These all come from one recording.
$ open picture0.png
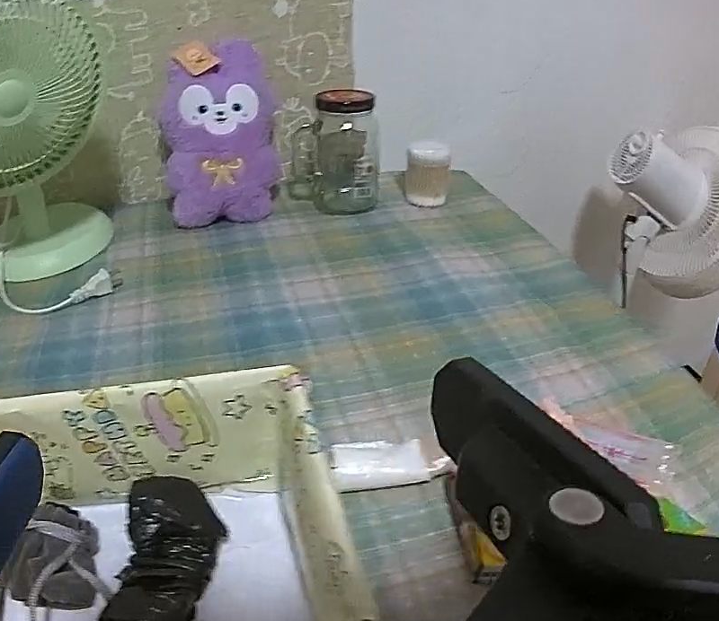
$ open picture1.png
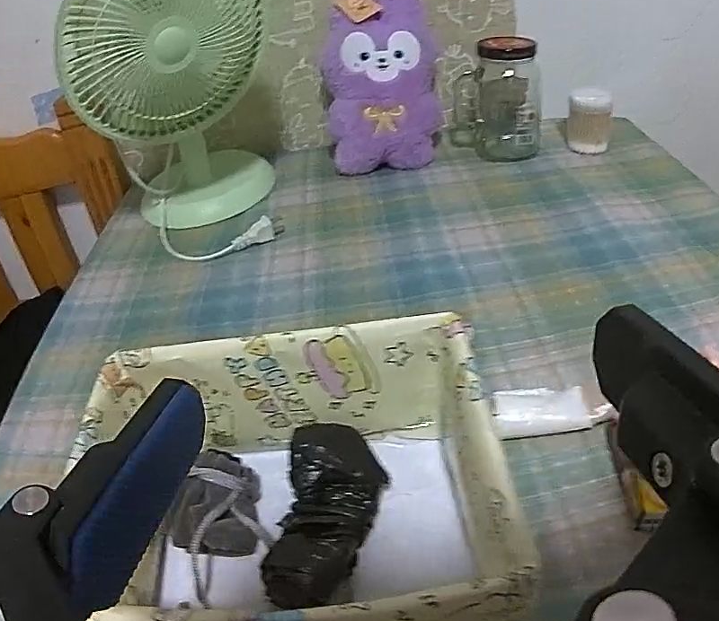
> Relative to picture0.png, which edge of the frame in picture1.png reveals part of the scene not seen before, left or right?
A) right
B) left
B)
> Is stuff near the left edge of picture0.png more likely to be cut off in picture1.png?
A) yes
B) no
B)
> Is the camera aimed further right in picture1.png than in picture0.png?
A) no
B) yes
A)
